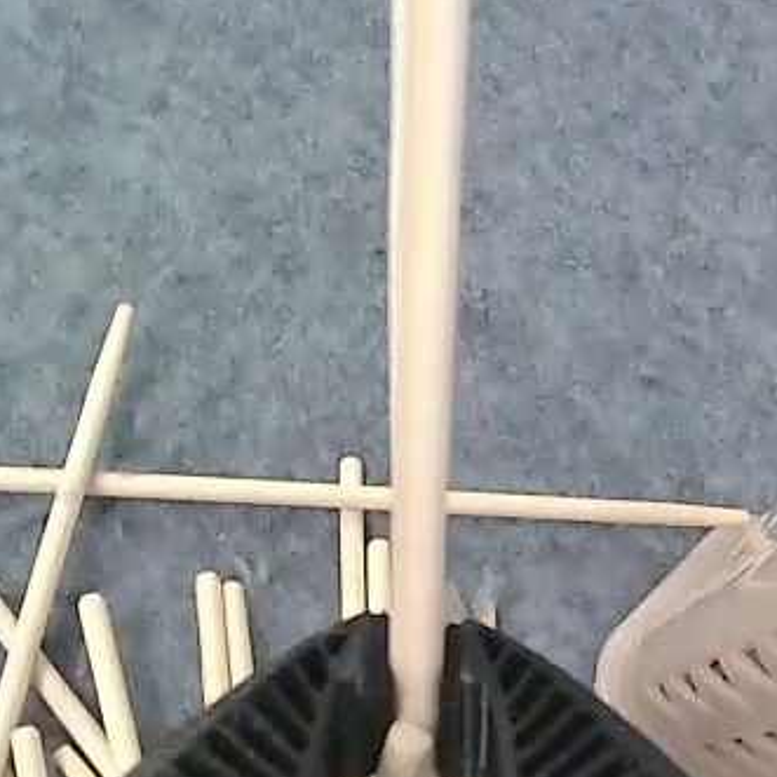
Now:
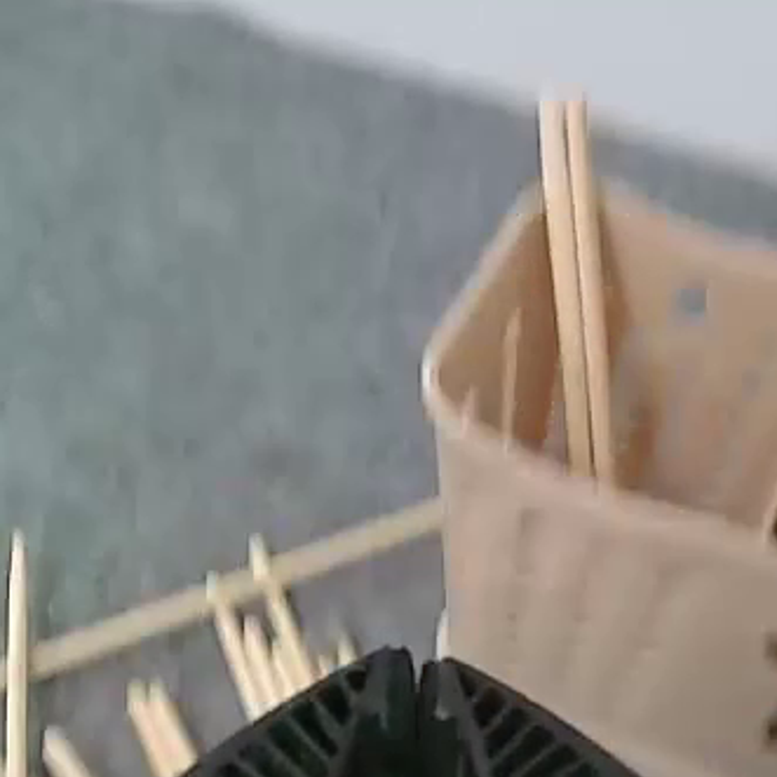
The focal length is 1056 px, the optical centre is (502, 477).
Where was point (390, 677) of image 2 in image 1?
on the gripper
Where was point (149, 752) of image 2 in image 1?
[205, 652]
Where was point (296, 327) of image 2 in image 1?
[563, 151]
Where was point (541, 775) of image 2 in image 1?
on the gripper
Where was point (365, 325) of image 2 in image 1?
[649, 183]
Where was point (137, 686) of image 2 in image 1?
[216, 556]
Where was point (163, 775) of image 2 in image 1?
[214, 694]
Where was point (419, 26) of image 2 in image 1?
out of view
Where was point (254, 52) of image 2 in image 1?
out of view
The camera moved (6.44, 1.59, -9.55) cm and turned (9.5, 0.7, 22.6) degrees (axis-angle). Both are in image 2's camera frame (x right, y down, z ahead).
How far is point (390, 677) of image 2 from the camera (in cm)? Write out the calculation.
Match in image 1: it moves with the camera, so can't triangulate
Estimated depth ≈ 12.0 cm
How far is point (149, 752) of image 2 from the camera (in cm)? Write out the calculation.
Match in image 1: (205, 652)
Lens distortion: small
Without the rotation = (205, 652) rotated by (-9.5, -0.7, -22.6) degrees = (306, 946)
Shift in y = 946 - 752 = 194 px
Pixels from centre = 946 - 477 = 469 px
Depth = (focal length × move down - pixels from centre × move ahead) / shift = (1056 × 1.59 - 469 × (-9.55)) / 194 = (1679.04 - (-4478.95)) / 194 = 6157.99 / 194 = 31.7 cm
